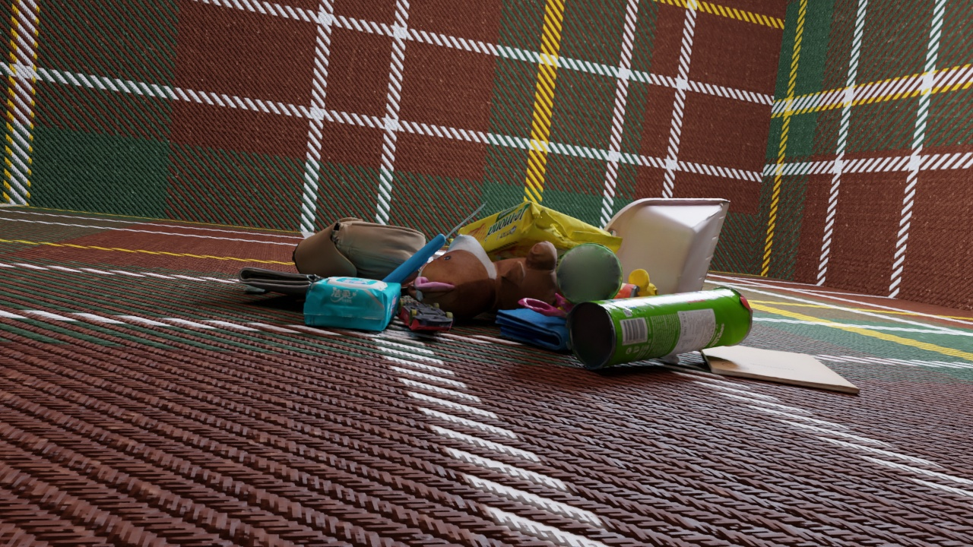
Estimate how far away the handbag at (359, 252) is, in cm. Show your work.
Edges: (296, 245), (418, 251)
Physical span across the line of sight ≈ 17.4 cm
Span in the image = √((418 - 296)² + (251 - 245)²) = 122 px
Focal length ≈ 700 px
Depth = focal length × physical span / span in the image = 700 × 17.4 / 122 = 99.8 cm
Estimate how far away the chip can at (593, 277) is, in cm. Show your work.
Edges: (555, 273), (622, 273)
Physical span across the line of sight ≈ 8.0 cm
Span in the image = 622 - 555 = 67 px
Depth = focal length × physical span / span in the image = 700 × 8.0 / 67 = 83.6 cm
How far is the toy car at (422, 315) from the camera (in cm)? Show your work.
Edges: (398, 308), (450, 328)
Physical span across the line of sight ≈ 6.4 cm
Span in the image = √((450 - 398)² + (328 - 308)²) = 56 px
Depth = focal length × physical span / span in the image = 700 × 6.4 / 56 = 80.0 cm
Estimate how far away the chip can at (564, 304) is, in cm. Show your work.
Edges: (522, 307), (648, 275)
Physical span across the line of sight ≈ 18.7 cm
Span in the image = √((648 - 522)² + (307 - 275)²) = 130 px
Depth = focal length × physical span / span in the image = 700 × 18.7 / 130 = 100.7 cm
